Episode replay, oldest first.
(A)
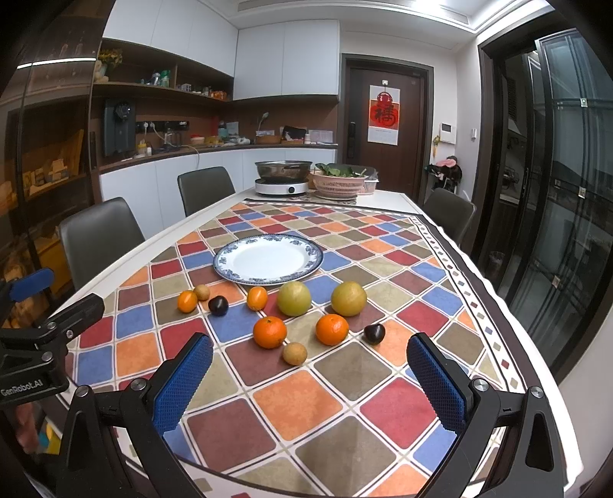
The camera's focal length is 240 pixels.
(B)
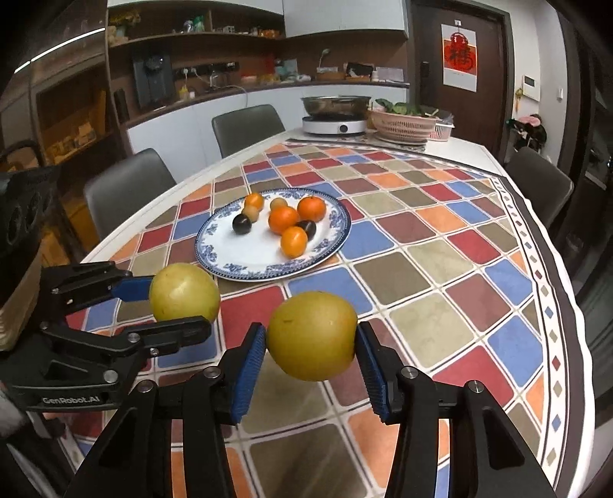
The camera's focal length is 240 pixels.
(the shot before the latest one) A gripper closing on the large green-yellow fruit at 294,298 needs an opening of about 4.9 centimetres.
